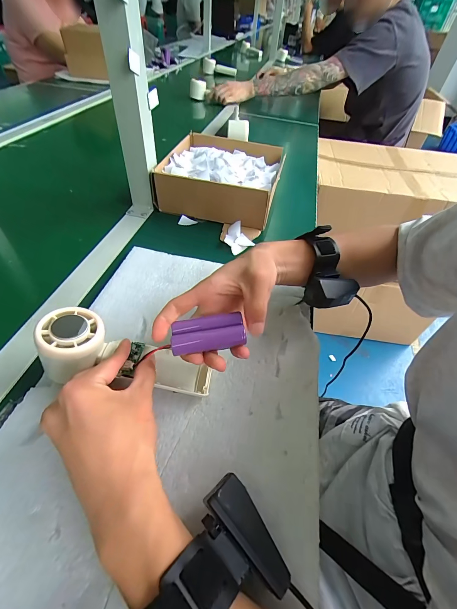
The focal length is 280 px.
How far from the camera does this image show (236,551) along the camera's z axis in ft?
0.594

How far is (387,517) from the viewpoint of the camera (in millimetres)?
298

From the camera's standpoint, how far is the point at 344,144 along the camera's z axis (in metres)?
1.059

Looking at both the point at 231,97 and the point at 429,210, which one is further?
the point at 231,97

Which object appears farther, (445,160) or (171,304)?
(445,160)

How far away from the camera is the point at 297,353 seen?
329mm

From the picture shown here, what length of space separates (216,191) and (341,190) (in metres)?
0.549

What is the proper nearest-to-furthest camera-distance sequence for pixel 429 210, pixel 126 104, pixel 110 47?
pixel 110 47 < pixel 126 104 < pixel 429 210

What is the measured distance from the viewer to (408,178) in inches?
36.37

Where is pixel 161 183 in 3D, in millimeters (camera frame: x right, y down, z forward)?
(-111, -201, 467)

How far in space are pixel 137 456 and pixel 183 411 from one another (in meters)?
0.088

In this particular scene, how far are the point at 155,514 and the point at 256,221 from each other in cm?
43.2

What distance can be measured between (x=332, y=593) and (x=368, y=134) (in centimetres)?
140.5

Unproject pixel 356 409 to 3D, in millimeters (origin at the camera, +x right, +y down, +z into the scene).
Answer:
(219, 181, 485)

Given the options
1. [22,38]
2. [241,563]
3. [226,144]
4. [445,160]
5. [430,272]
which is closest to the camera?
[241,563]

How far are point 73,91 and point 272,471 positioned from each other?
145.3 centimetres

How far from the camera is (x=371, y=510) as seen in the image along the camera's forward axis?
31.9cm

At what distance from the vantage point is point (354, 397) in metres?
1.104

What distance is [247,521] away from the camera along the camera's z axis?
0.194 metres

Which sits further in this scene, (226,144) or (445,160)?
(445,160)

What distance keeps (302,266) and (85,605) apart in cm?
33.2

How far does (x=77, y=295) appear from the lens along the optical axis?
364mm

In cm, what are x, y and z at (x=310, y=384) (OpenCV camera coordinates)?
(8.8, 8.5, 30.2)
